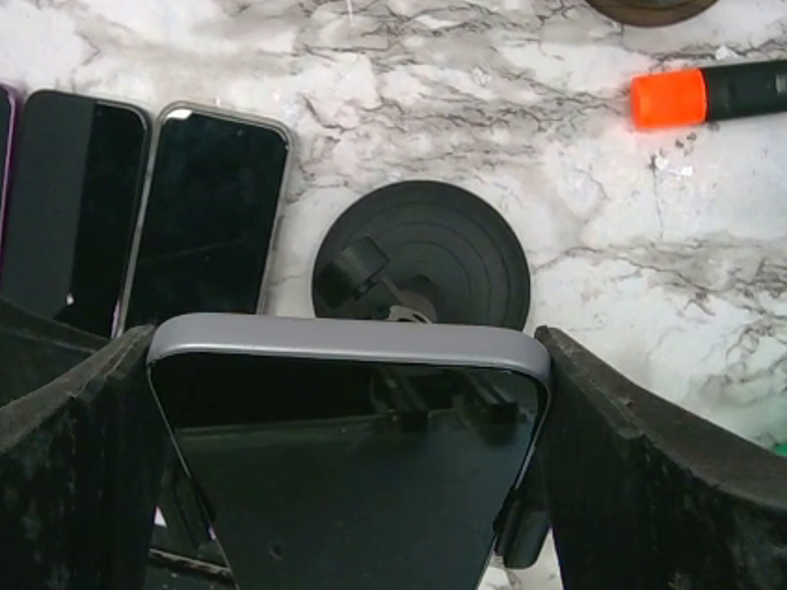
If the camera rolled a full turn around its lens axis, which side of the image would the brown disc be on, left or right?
Right.

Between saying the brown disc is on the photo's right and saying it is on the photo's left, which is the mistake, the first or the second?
The second.

